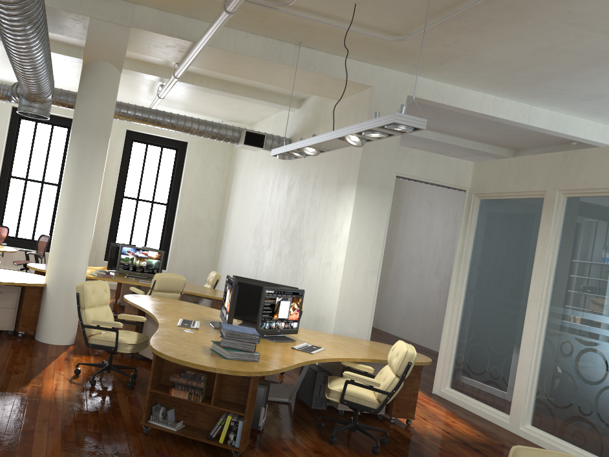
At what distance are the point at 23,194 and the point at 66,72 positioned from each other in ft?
12.3

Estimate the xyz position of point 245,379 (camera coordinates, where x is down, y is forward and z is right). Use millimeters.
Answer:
(1254, 4774, -494)

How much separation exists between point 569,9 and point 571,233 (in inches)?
101

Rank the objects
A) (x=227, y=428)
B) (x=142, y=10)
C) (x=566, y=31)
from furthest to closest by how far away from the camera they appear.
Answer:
(x=142, y=10) → (x=566, y=31) → (x=227, y=428)

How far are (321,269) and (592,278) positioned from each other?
337 centimetres

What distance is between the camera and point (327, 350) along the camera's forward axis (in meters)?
6.13

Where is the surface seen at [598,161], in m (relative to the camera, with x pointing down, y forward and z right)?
(-0.74, 7.05, 3.19)

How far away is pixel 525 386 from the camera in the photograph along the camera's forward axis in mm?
7403

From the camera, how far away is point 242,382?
4.78m

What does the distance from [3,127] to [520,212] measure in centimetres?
1085

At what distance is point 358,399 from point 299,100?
657 cm

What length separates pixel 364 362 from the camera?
21.6ft

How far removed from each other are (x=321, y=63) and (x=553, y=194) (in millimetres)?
3295

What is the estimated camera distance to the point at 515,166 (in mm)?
8168

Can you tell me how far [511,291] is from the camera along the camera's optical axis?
797 cm

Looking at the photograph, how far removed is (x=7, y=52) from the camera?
6.06 metres

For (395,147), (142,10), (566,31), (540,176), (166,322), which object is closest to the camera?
(166,322)

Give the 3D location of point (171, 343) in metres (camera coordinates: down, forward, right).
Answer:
(1.00, 4.85, -1.14)

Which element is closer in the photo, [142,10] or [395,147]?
[142,10]

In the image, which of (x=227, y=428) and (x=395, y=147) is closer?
(x=227, y=428)

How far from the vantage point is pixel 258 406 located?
17.7ft

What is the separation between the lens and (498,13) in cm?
627

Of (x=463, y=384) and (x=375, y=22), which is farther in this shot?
(x=463, y=384)
